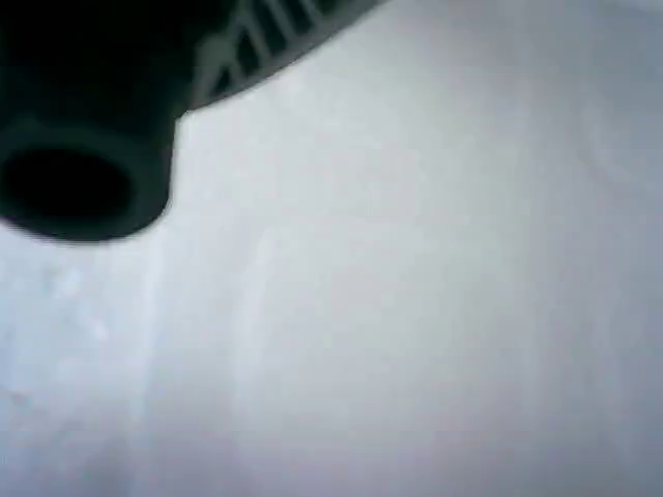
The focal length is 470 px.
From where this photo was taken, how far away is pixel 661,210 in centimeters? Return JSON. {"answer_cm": 19.0}
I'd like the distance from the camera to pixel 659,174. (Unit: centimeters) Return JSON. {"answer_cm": 18.4}
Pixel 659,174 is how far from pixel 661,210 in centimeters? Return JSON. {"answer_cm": 1.6}
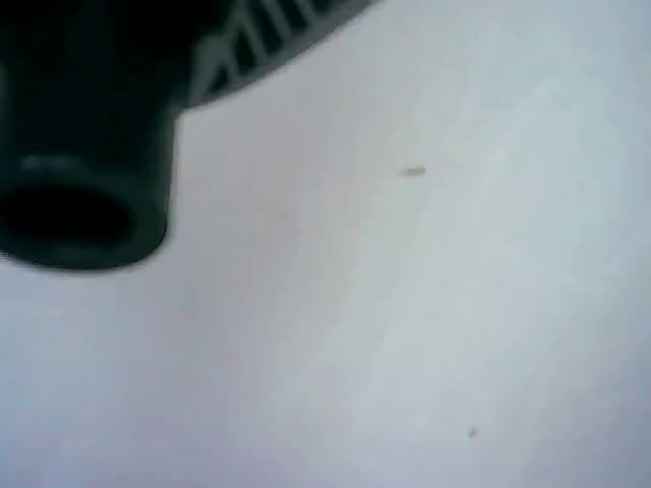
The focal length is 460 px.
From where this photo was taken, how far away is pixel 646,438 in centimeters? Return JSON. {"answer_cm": 23.0}
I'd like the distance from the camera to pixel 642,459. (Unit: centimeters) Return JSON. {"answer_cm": 22.8}
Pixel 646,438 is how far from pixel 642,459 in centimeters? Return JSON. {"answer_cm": 1.0}
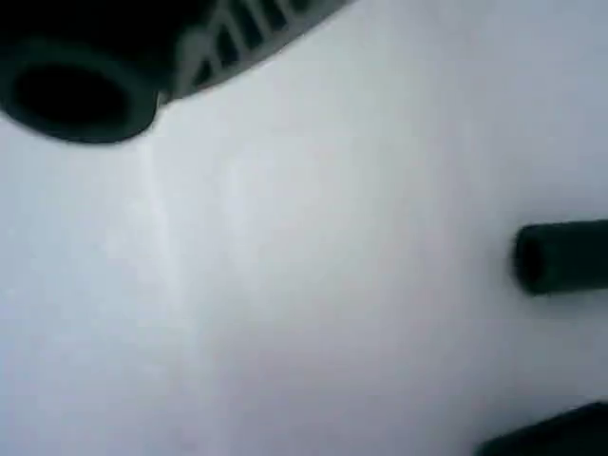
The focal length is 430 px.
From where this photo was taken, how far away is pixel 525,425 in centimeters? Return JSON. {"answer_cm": 25.2}
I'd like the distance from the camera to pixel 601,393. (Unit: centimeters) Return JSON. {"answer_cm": 24.3}
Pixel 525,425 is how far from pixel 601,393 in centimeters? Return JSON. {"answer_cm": 4.6}
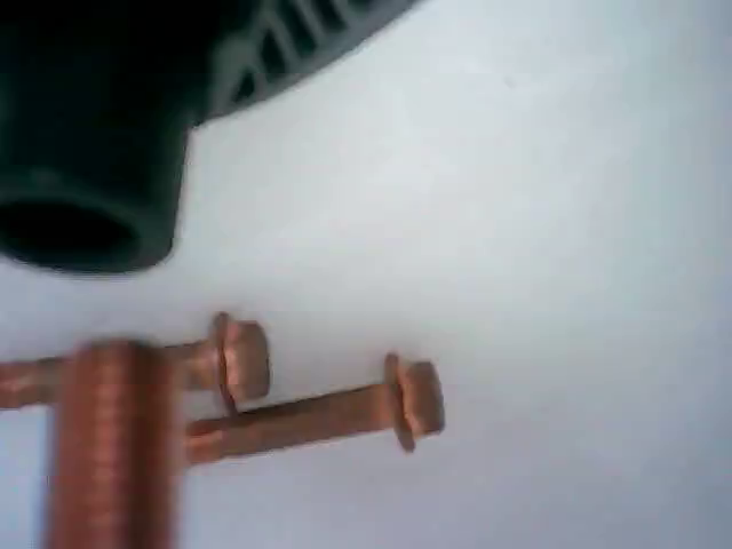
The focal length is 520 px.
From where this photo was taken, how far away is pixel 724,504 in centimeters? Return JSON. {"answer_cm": 19.8}
